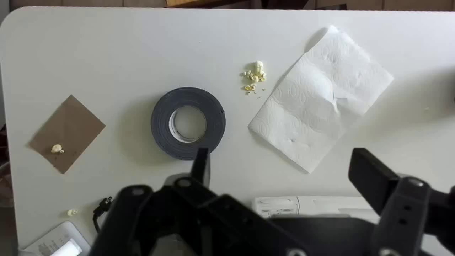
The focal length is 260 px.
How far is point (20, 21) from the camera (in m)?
0.576
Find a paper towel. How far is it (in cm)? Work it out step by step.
Pixel: (334, 84)
Endpoints: (277, 148), (363, 50)
Size in the image = √((363 − 277)² + (148 − 50)²) = 130 px
Real size ≈ 27.0 cm
Distance = focal length × real size / size in the image = 260 × 27.0 / 130 = 54.0 cm
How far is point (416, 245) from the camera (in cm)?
7.2
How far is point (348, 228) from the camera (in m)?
0.090
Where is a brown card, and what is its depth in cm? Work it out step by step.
Pixel: (73, 126)
Endpoints: (49, 119), (84, 149)
Size in the image = √((84 − 49)² + (149 − 119)²) = 46 px
Real size ≈ 10.6 cm
Distance = focal length × real size / size in the image = 260 × 10.6 / 46 = 59.9 cm
